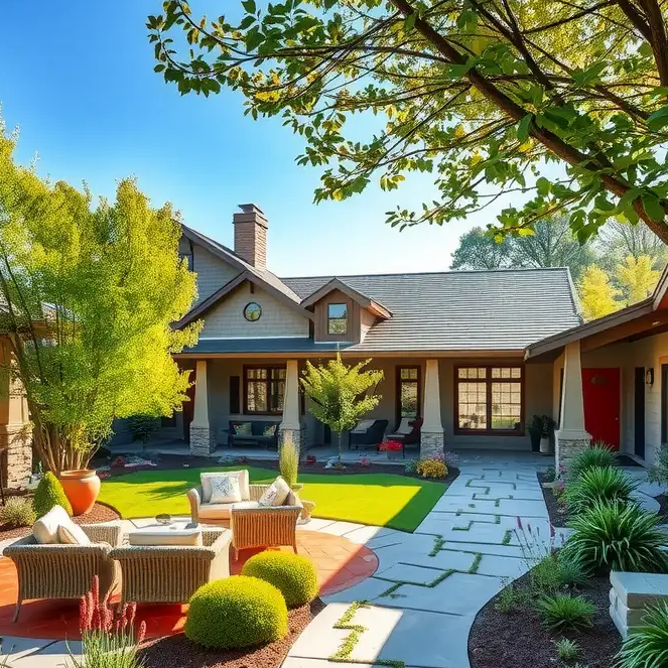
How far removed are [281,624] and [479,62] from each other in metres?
4.49

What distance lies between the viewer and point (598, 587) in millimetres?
6163

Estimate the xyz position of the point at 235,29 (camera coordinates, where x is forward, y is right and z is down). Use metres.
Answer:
(4.31, -0.66, -2.02)

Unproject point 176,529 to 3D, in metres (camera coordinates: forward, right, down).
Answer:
(6.58, -1.76, 2.20)

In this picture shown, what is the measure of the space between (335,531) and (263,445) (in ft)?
35.2

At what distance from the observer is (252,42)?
3.40 meters

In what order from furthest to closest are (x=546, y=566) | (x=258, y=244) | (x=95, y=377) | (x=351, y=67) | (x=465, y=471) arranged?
(x=258, y=244) → (x=465, y=471) → (x=95, y=377) → (x=546, y=566) → (x=351, y=67)

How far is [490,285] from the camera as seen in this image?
69.6ft

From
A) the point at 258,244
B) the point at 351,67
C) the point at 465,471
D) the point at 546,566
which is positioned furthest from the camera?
the point at 258,244

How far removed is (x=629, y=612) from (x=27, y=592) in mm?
5494

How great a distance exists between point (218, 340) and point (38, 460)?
6746mm

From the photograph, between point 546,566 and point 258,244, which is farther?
point 258,244

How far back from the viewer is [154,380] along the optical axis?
11267 mm

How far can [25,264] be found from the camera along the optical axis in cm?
1054

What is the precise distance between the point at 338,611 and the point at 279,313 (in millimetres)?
14738

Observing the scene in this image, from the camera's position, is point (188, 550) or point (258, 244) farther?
point (258, 244)

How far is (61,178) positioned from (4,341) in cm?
330

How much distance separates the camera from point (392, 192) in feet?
18.8

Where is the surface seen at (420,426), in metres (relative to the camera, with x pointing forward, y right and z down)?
(18.57, 2.68, 2.92)

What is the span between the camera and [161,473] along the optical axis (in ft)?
50.3

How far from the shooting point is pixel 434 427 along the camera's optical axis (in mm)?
16881

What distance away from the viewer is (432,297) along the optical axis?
21069mm

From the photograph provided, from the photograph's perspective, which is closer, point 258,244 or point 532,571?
point 532,571
